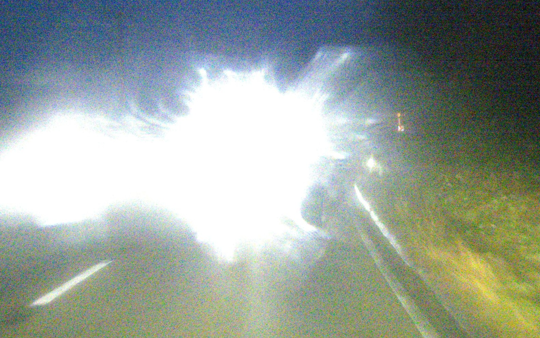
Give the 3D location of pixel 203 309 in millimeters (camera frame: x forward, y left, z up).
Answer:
(10730, 609, -1263)

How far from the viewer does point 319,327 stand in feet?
31.9

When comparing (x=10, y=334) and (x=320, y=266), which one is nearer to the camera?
(x=10, y=334)

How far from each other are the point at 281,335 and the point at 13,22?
25582 mm

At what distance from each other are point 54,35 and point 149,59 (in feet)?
9.03

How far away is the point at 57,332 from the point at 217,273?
4353mm

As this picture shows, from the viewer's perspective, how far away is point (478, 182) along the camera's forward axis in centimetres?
2142

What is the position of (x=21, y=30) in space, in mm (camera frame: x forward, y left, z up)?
(33167, 6961, 3853)

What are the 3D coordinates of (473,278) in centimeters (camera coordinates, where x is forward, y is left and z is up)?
(1080, -186, -100)

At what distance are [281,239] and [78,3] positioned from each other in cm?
1698

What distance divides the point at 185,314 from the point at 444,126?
25.2 meters

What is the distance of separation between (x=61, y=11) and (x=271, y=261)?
1986cm

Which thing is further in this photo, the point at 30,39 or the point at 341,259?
the point at 30,39

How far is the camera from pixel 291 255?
15801 millimetres

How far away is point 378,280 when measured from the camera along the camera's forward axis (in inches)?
506

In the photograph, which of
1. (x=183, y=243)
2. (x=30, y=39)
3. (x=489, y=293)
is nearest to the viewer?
(x=489, y=293)

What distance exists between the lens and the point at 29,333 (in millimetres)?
9331

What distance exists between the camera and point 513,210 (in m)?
16.2

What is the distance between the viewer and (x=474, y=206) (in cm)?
1920

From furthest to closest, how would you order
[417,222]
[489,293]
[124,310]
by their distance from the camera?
[417,222], [124,310], [489,293]

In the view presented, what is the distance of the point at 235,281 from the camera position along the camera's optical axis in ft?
42.2

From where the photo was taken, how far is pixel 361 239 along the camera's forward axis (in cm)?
1862

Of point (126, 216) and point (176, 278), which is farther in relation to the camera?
point (126, 216)
